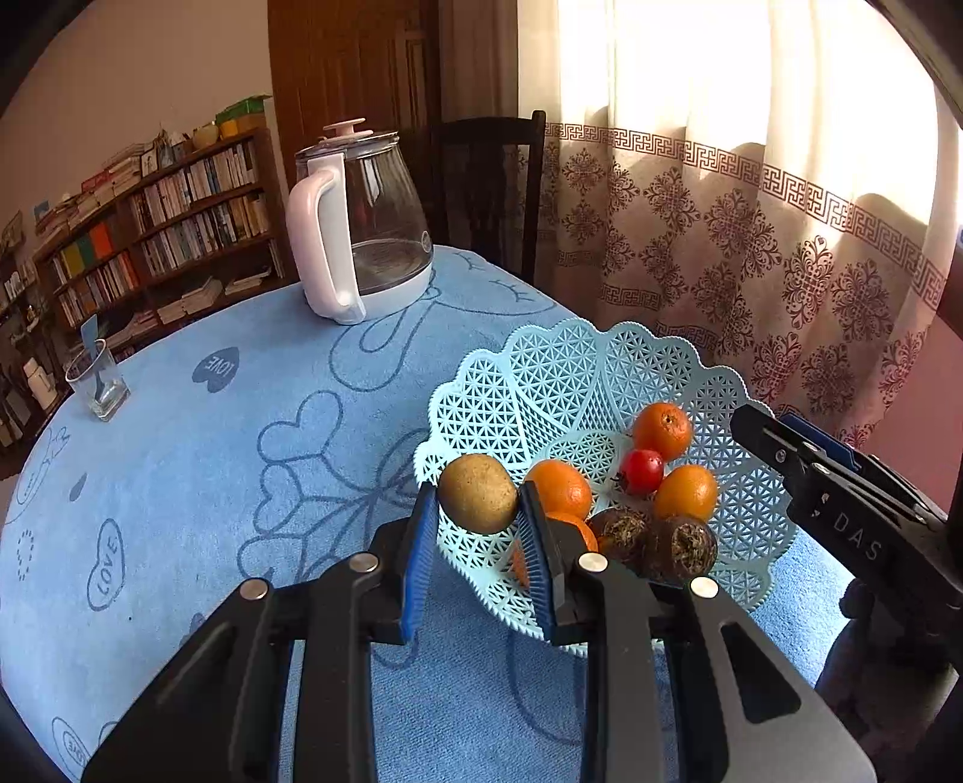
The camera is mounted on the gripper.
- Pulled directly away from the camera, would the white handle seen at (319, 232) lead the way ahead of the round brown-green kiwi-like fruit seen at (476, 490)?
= yes
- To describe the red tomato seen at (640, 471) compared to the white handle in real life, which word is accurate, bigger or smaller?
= smaller
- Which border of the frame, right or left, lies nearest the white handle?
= left
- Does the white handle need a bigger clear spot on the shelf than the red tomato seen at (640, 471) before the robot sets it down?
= yes
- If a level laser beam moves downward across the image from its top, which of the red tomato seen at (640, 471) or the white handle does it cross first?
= the white handle
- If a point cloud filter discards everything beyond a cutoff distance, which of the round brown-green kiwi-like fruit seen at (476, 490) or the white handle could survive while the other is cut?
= the round brown-green kiwi-like fruit
